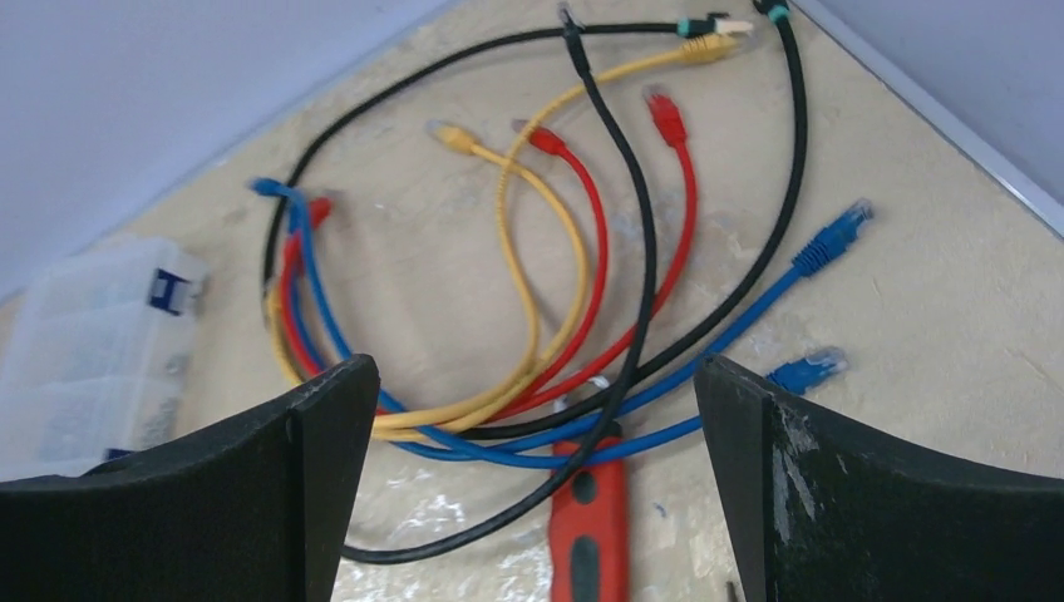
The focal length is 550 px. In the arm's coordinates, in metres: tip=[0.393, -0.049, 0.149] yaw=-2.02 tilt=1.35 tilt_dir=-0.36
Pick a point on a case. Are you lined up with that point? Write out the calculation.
Case: at (89, 339)
Where the gripper would land if lowered straight down: (636, 493)
Offset right in the image ≈ -0.347 m
Offset up in the image ≈ 0.110 m
Image right, in the arm's axes = (cos(yaw), sin(yaw)) = (cos(-2.02), sin(-2.02)) = (-0.434, -0.901)
Image up, in the arm's axes = (-sin(yaw), cos(yaw)) = (0.901, -0.434)
Move = offset right · image right + offset up · image up = -0.347 · (-0.434, -0.901) + 0.110 · (0.901, -0.434) = (0.250, 0.265) m
New position = tip + move = (0.393, -0.049) + (0.250, 0.265) = (0.643, 0.216) m
Length of the move = √(0.250² + 0.265²) = 0.364 m
Lined up (within 0.02 m)? 0.364 ≥ 0.02, so no
